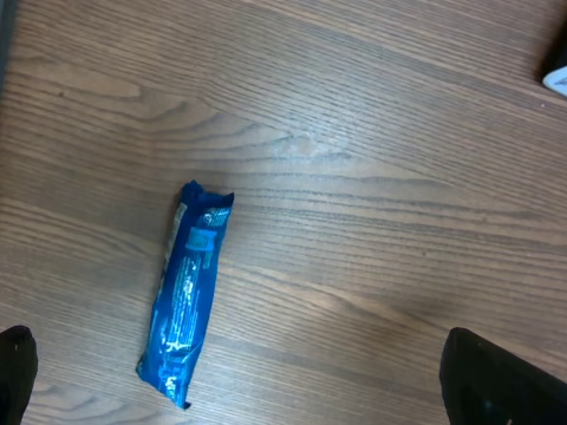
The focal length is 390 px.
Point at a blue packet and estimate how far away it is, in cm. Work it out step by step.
Pixel: (190, 266)
Endpoints: (161, 391), (206, 192)
Size in the image = √((206 - 161)² + (391 - 192)²) = 204 px
Physical size ≈ 17.0 cm
Distance from the camera = focal length · physical size / size in the image = 390 · 17.0 / 204 = 32.5 cm
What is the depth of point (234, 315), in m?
0.353
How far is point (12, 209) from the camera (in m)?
0.329
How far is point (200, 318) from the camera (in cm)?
31.6
